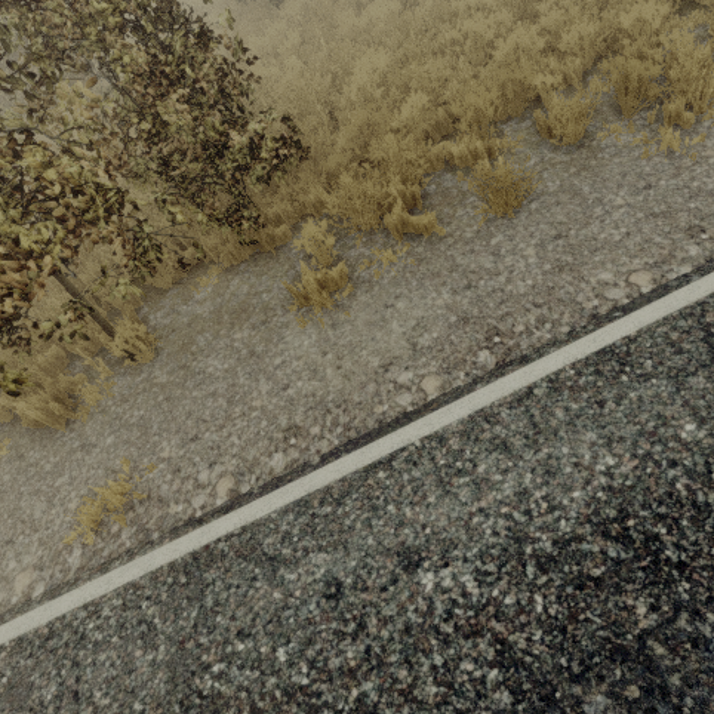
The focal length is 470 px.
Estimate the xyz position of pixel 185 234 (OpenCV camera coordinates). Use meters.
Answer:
(-2.38, -1.73, 6.87)

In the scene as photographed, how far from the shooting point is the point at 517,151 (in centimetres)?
541

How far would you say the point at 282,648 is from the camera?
307 centimetres

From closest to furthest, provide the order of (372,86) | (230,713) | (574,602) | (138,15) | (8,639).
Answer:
(574,602)
(230,713)
(8,639)
(138,15)
(372,86)

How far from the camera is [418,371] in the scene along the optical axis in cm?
415

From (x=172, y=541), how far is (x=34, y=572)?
1.50 metres

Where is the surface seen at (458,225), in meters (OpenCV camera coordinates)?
(1.11, -1.42, 5.04)

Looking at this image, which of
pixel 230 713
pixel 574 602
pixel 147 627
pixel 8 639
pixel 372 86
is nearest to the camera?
pixel 574 602

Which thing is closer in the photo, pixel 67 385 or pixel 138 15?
pixel 138 15

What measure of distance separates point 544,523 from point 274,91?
8.30 metres

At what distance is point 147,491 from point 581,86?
6.53 m

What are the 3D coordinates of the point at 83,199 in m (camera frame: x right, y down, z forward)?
(-2.22, -1.29, 4.05)

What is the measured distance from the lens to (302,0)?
1023 centimetres

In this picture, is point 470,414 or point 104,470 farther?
point 104,470

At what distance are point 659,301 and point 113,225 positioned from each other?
448 cm

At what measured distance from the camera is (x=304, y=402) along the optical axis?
4426 millimetres

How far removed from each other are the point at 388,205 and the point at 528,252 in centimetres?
181

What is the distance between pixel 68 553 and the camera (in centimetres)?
440

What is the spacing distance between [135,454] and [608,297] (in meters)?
4.62

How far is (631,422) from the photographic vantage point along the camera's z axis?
3047mm

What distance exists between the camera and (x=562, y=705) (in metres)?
2.36

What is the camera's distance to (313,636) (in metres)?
3.03
